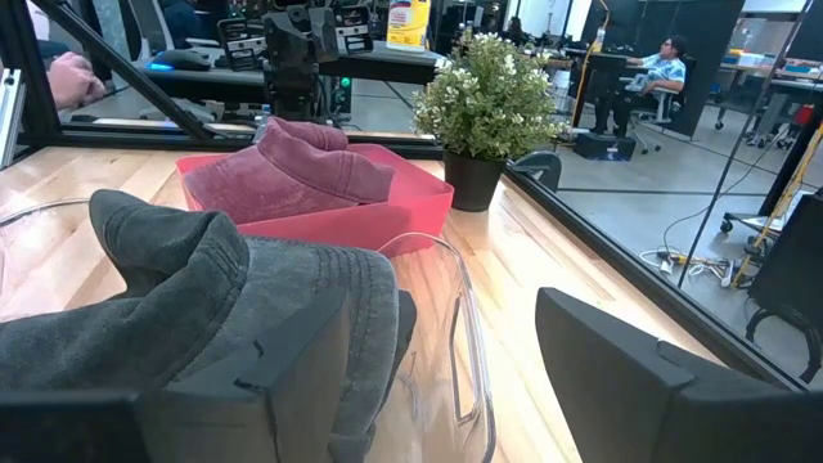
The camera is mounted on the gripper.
The gripper's remaining advance to be level with the pink bin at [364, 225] is 28.3 centimeters.
Measured from the fingertips, the maroon hat at [284, 179] is 31.7 centimeters away.
Projected onto the approach axis, the distance from the fingertips to the dark grey fabric cap comes to 6.6 centimeters.
Centering the tool tip on the dark grey fabric cap calls for a sideways translation of 9.3 centimeters left.
Relative to the gripper, the pink bin is on the left.
